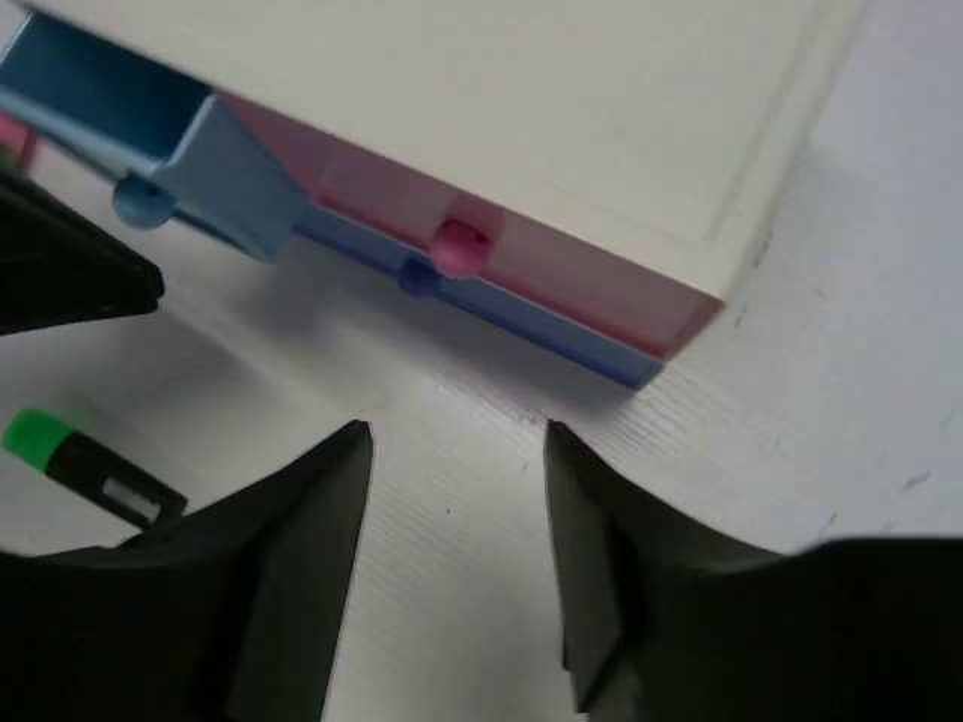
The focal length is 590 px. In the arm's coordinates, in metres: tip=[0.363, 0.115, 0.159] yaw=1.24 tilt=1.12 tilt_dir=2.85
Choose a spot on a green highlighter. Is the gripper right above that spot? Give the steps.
Green highlighter: at (82, 465)
Where the gripper would land: (497, 472)
Gap right in the picture ≈ -0.215 m
Gap up in the picture ≈ 0.003 m
Picture right, in the arm's axes = (cos(yaw), sin(yaw)) = (cos(1.24), sin(1.24)) = (0.325, 0.946)
Picture up, in the arm's axes = (-sin(yaw), cos(yaw)) = (-0.946, 0.325)
Move = gap right · picture right + gap up · picture up = -0.215 · (0.325, 0.946) + 0.003 · (-0.946, 0.325) = (-0.073, -0.202) m
New position = tip + move = (0.363, 0.115) + (-0.073, -0.202) = (0.290, -0.087) m
Length of the move = √((-0.073)² + (-0.202)²) = 0.215 m
Lined up (within 0.02 m)? 0.215 ≥ 0.02, so no
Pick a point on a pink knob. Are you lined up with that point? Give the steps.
Pink knob: at (459, 248)
Where the gripper would land: (497, 472)
Gap right in the picture ≈ -0.002 m
Gap up in the picture ≈ 0.059 m
Picture right, in the arm's axes = (cos(yaw), sin(yaw)) = (cos(1.24), sin(1.24)) = (0.325, 0.946)
Picture up, in the arm's axes = (-sin(yaw), cos(yaw)) = (-0.946, 0.325)
Move = gap right · picture right + gap up · picture up = -0.002 · (0.325, 0.946) + 0.059 · (-0.946, 0.325) = (-0.056, 0.017) m
New position = tip + move = (0.363, 0.115) + (-0.056, 0.017) = (0.307, 0.132) m
Length of the move = √((-0.056)² + 0.017²) = 0.059 m
Lined up (within 0.02 m)? 0.059 ≥ 0.02, so no
